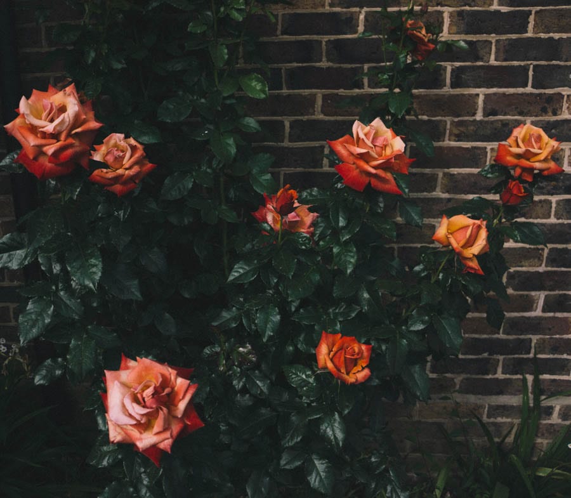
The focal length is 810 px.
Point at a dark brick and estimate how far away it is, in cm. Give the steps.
Pixel: (523, 104)
Endpoints: (483, 104), (562, 104)
Span in pixels = 562 - 483 = 79 px
Physical span: about 21.5 cm
Distance from the camera = focal length * physical span / span in pixels = 810 * 21.5 / 79 = 220.4 cm
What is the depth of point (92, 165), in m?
1.738
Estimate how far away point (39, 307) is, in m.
1.814
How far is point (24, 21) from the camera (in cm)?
217.6
